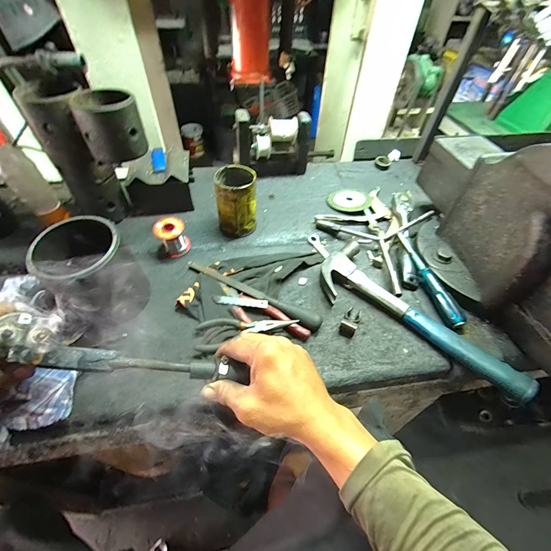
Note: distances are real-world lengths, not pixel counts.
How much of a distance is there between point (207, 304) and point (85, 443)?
0.243 metres

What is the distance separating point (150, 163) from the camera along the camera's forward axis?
1.874 feet

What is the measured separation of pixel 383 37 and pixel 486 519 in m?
1.391

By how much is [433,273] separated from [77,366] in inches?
20.09

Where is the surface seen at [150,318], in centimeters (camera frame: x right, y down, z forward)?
(-20.2, 6.9, 45.8)

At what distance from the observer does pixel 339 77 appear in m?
0.994

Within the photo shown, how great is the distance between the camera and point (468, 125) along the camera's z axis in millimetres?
1148

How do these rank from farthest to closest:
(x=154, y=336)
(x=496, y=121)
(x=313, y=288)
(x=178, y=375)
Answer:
(x=496, y=121) → (x=313, y=288) → (x=154, y=336) → (x=178, y=375)

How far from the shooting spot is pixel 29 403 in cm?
36.9

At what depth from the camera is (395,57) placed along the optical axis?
0.719 m

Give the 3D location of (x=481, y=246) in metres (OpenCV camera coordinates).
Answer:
(0.326, -0.046, 0.450)

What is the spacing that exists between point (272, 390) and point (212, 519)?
39.20 inches

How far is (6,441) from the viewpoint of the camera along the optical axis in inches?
13.70

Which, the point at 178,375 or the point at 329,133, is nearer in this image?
the point at 178,375

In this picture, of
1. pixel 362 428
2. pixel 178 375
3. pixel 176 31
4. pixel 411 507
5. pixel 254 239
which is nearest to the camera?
pixel 411 507

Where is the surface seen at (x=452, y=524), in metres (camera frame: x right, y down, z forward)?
(0.127, 0.179, 0.204)

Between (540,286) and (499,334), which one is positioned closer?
(540,286)

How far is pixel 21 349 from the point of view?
0.903 feet

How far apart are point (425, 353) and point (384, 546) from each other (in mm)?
268

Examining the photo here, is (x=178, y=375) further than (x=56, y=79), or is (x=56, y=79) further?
(x=56, y=79)

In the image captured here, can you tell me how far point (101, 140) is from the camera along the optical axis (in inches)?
16.83

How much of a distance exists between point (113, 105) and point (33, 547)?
2.290 ft

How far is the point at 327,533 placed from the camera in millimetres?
258
